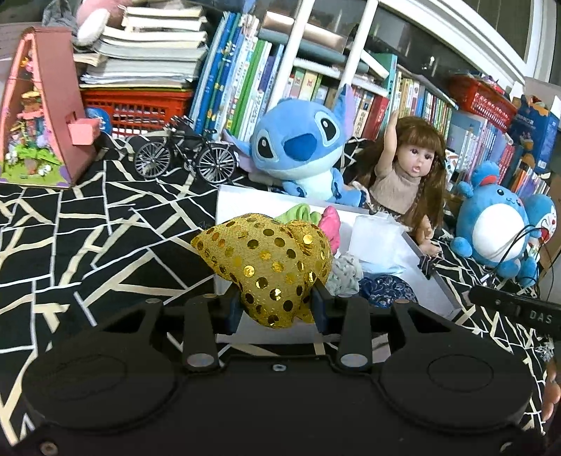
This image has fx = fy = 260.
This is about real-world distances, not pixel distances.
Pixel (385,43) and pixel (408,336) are 61cm apart.
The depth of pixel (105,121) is 38cm.
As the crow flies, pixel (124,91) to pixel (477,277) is 75cm.
